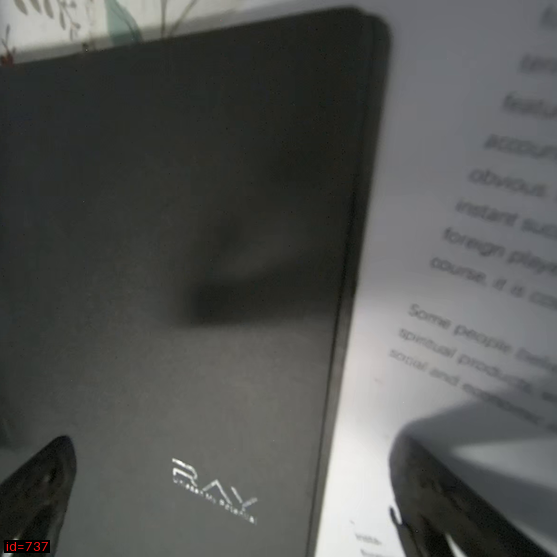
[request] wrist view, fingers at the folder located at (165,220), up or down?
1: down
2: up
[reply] 2: up
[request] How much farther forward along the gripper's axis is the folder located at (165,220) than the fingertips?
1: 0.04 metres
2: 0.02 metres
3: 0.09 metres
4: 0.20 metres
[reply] 1: 0.04 metres
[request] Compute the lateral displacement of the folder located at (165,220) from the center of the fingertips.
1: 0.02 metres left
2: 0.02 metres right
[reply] 1: 0.02 metres left
